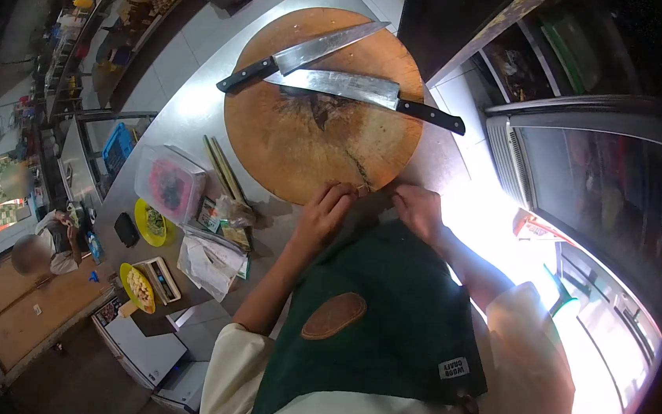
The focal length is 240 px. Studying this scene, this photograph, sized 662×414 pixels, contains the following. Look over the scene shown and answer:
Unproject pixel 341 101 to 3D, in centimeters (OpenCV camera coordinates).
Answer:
(2.2, -18.8, 40.4)

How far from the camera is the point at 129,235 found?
0.691 meters

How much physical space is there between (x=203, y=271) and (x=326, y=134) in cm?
54.0

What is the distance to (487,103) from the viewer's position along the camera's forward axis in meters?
1.064

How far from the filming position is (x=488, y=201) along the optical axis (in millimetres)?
1403

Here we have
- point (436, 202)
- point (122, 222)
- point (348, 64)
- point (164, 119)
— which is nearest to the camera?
point (348, 64)

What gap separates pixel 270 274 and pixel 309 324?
0.176 meters

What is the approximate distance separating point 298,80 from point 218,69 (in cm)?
28.6

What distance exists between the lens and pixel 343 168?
0.435m

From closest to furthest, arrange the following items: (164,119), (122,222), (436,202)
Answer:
(436,202) → (164,119) → (122,222)

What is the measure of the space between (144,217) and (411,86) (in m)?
0.861

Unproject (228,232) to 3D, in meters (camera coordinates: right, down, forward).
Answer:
(-0.274, 0.067, 0.604)

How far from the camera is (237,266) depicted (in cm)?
63.3

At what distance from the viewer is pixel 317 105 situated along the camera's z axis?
414 mm

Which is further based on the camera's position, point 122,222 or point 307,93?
point 122,222

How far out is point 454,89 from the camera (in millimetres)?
1135

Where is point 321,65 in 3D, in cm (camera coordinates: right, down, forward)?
(-1.3, -25.8, 38.6)

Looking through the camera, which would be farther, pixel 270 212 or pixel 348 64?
pixel 270 212

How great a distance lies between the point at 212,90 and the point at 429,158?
0.562 metres

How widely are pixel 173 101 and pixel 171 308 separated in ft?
3.024

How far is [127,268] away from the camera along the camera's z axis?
24.71 inches

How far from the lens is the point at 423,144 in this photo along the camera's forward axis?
476 mm

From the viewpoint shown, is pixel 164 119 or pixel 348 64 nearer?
pixel 348 64
